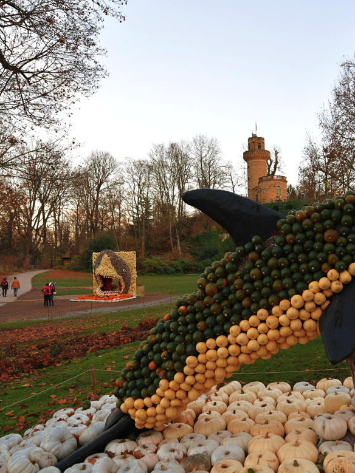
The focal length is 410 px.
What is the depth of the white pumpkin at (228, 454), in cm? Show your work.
Opposite edges: (210, 456), (246, 454)
Actual size: about 36.5 cm
Apparent size = sqrt((246 - 210)^2 + (456 - 454)^2) = 36 px
Distance from the camera = focal length * actual size / apparent size = 410 * 36.5 / 36 = 415.7 cm
